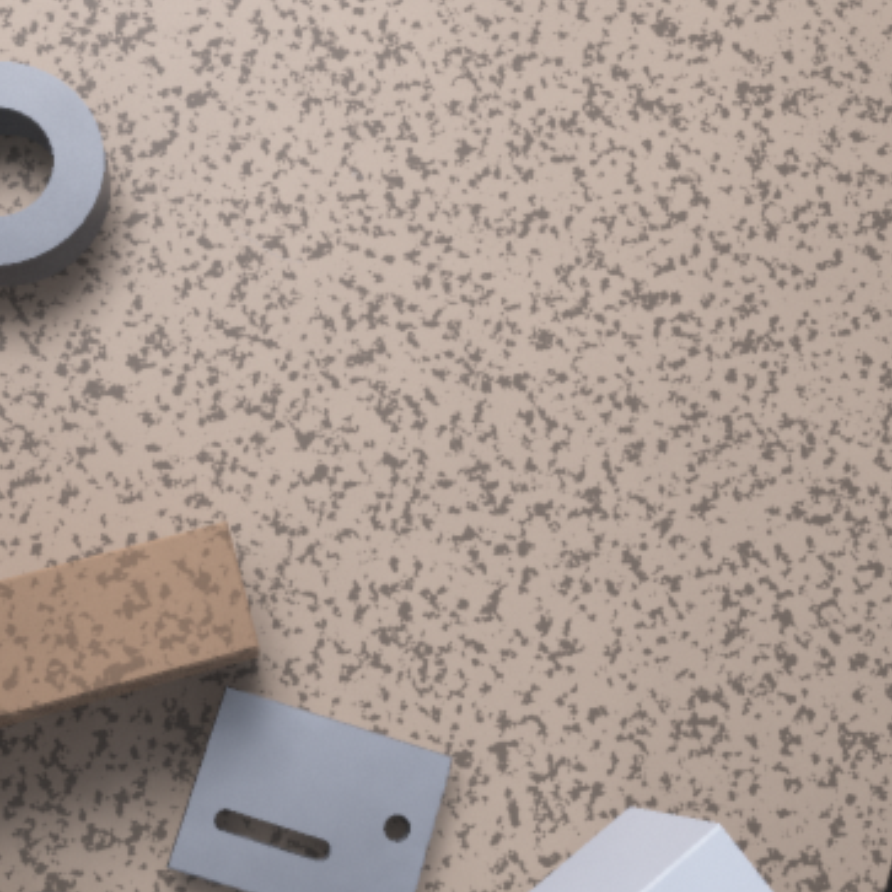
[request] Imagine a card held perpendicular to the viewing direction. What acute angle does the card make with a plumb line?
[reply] approx. 77 deg
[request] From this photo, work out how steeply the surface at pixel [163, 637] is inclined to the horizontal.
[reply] approx. 0 deg
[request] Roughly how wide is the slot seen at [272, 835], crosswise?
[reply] approx. 0.6 centimeters
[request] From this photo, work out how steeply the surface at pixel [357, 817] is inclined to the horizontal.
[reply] approx. 0 deg
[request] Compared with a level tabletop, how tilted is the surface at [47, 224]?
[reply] approx. 0 deg
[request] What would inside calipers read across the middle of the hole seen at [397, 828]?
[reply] approx. 0.7 centimeters
